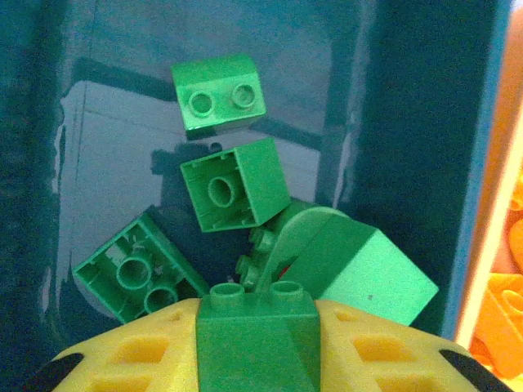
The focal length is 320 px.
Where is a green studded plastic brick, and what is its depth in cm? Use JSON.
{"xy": [237, 187], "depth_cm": 13.2}
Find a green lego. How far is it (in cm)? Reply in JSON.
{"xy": [136, 273], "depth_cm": 13.5}
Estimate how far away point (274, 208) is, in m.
0.13
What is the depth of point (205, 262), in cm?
15.3
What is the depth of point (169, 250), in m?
0.14
